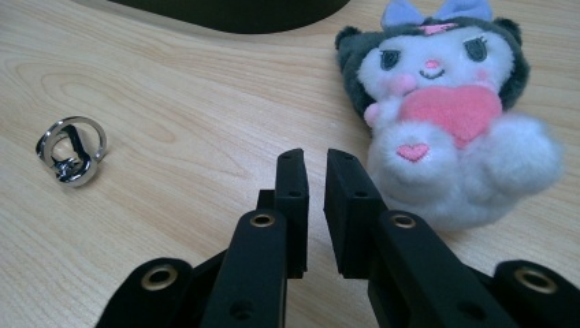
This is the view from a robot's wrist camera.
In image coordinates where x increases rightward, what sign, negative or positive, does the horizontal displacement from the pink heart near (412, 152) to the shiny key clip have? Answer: negative
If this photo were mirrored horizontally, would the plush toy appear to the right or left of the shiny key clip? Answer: left
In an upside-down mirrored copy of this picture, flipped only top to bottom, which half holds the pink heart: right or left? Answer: right
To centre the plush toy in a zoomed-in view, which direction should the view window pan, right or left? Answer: right
